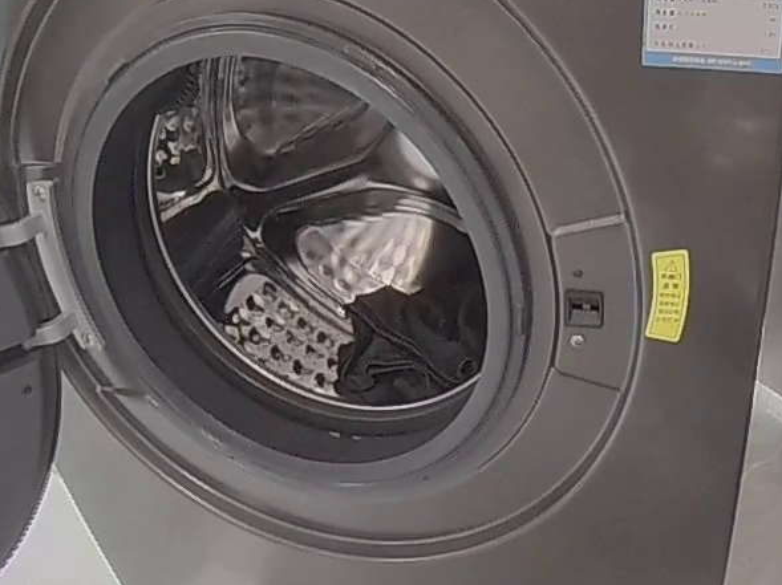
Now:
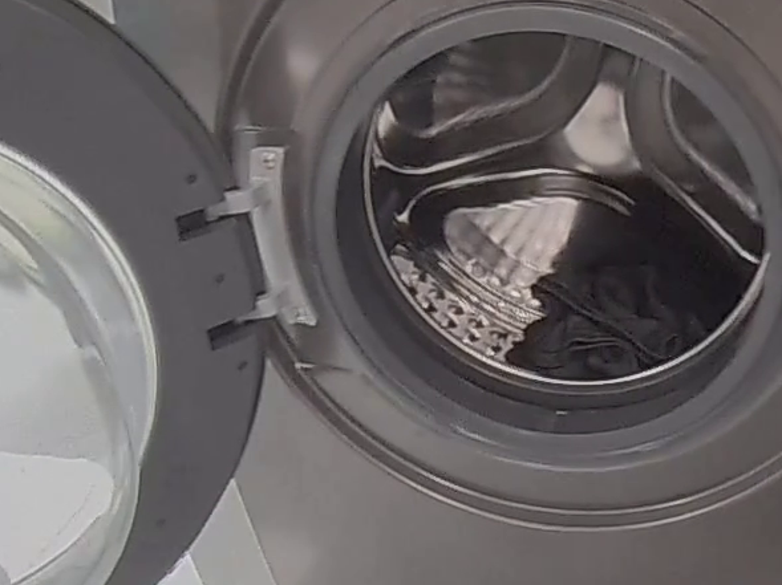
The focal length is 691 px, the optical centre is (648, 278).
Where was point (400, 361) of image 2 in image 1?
[193, 385]
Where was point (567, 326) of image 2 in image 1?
[371, 350]
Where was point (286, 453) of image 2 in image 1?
[106, 473]
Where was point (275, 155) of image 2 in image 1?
[45, 189]
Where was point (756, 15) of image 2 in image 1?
[432, 19]
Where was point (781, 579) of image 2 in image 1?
out of view
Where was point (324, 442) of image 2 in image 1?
[131, 463]
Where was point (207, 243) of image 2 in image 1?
out of view
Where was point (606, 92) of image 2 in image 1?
hidden
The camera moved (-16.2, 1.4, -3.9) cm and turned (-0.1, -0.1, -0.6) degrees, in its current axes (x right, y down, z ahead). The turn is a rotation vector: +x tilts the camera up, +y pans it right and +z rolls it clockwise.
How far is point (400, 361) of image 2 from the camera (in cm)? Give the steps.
Same point in image 1: (193, 385)
Lens distortion: too large to triangulate
Estimated depth ≈ 48.3 cm
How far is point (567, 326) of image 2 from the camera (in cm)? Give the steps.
Same point in image 1: (371, 350)
Lens distortion: too large to triangulate
Estimated depth ≈ 60.4 cm
